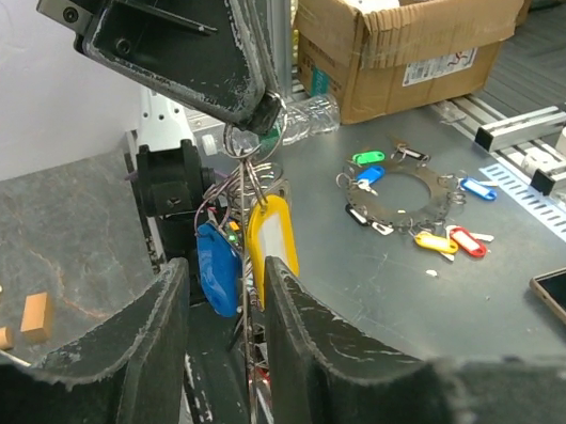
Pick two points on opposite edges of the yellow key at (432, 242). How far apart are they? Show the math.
Physical span ≈ 4.9 cm
Endpoints: (416, 237), (457, 250)
Span in pixels = sqrt((457 - 416)^2 + (250 - 237)^2) = 43 px
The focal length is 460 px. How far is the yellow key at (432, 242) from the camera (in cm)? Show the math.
Depth = focal length * physical span / span in pixels = 460 * 4.9 / 43 = 52.4 cm
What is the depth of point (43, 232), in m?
0.650
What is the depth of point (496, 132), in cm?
66.8
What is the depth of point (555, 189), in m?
0.590
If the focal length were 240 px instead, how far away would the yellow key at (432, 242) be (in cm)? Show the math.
Depth = focal length * physical span / span in pixels = 240 * 4.9 / 43 = 27.3 cm
